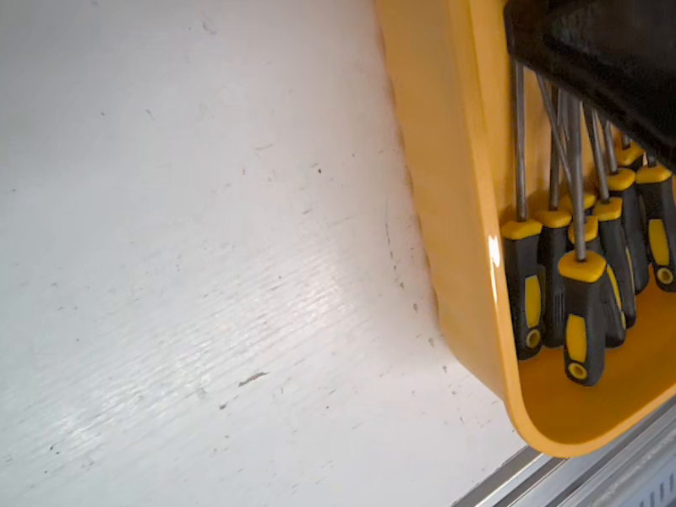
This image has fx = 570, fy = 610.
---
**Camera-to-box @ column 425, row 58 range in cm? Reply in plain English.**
The estimated depth of the box @ column 425, row 58 from the camera is 17.2 centimetres.

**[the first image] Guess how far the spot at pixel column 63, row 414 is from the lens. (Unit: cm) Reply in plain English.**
As far as I can tell, the spot at pixel column 63, row 414 is 19.4 centimetres from the camera.

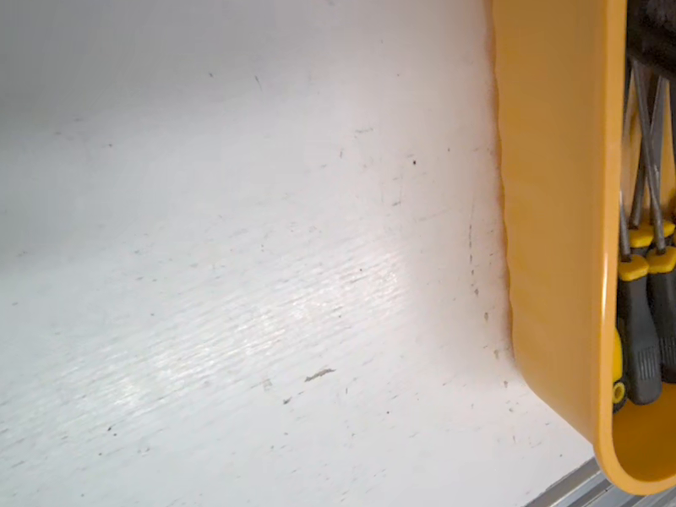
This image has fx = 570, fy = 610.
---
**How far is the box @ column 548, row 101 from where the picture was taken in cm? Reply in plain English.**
The box @ column 548, row 101 appears at a camera distance of 16.2 centimetres.

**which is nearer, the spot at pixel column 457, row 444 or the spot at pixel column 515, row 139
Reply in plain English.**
Measured from the camera, the closer of the spot at pixel column 457, row 444 and the spot at pixel column 515, row 139 is the spot at pixel column 515, row 139.

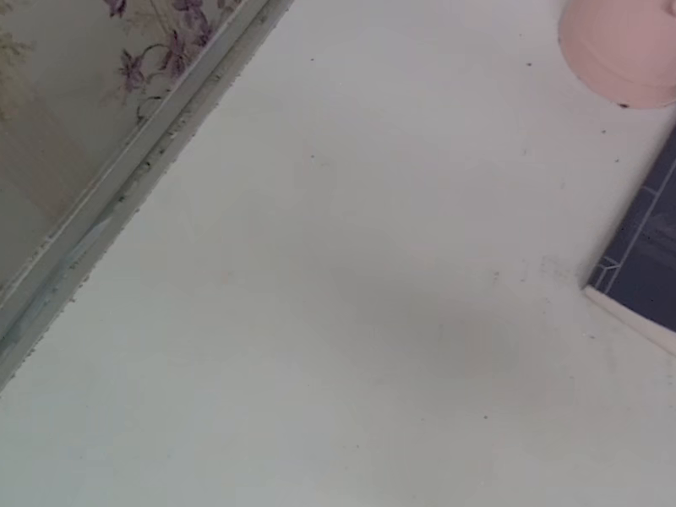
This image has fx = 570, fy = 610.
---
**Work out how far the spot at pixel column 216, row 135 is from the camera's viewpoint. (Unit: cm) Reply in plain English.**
The spot at pixel column 216, row 135 sits 34.6 centimetres from the camera.

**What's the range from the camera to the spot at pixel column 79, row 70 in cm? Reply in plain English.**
From the viewpoint of this photo, the spot at pixel column 79, row 70 is 34.0 centimetres away.

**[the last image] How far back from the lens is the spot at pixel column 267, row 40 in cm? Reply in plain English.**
The spot at pixel column 267, row 40 is at a depth of 37.5 centimetres.

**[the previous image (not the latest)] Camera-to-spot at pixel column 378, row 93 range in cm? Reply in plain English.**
From the lens, the spot at pixel column 378, row 93 is about 18.2 centimetres away.

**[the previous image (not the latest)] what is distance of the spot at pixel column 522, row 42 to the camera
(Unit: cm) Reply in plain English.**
The camera's distance to the spot at pixel column 522, row 42 comes out to 17.1 centimetres.

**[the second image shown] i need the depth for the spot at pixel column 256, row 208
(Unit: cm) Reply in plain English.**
The camera is separated from the spot at pixel column 256, row 208 by 17.7 centimetres.

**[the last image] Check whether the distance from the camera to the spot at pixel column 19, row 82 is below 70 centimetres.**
yes

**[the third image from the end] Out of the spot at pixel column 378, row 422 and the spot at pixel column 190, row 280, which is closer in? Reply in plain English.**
Of the spot at pixel column 378, row 422 and the spot at pixel column 190, row 280, the lower depth value goes to the spot at pixel column 190, row 280.

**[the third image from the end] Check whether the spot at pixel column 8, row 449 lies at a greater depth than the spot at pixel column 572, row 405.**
no

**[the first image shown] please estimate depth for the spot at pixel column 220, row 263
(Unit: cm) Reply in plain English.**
The photo places the spot at pixel column 220, row 263 at a depth of 20.3 centimetres.

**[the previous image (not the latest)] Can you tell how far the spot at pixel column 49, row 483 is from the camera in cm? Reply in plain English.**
Seen from the camera, the spot at pixel column 49, row 483 lies at a depth of 17.4 centimetres.

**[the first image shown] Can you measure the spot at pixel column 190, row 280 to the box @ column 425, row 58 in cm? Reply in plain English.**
The straight-line distance between the spot at pixel column 190, row 280 and the box @ column 425, row 58 is 9.9 centimetres.

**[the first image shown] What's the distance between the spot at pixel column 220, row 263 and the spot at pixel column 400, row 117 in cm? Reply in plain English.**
The vector from the spot at pixel column 220, row 263 to the spot at pixel column 400, row 117 has a length of 7.8 centimetres.

